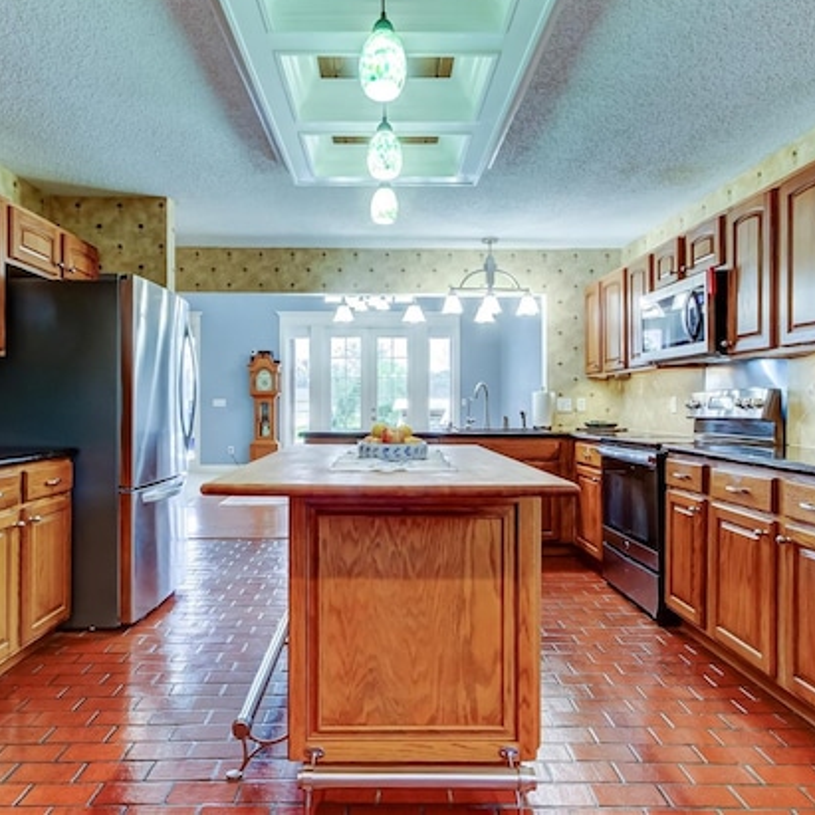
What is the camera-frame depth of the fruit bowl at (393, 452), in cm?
212.7
